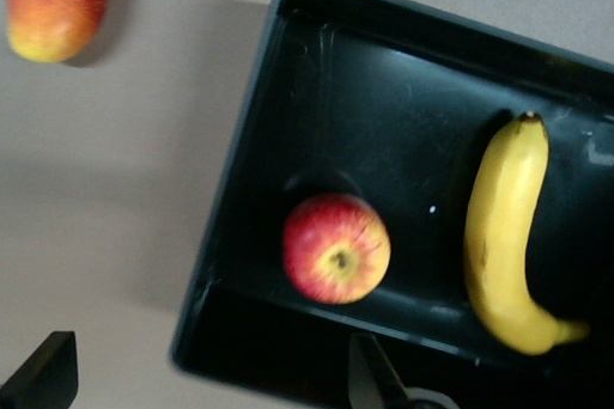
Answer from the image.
How wide is the apple at 335,234, so I know how far to open the claw? (in centimetres) No need to be exact. 7 cm
I want to know how far the tray is from the camera. (in centimetres) No need to be exact. 33 cm
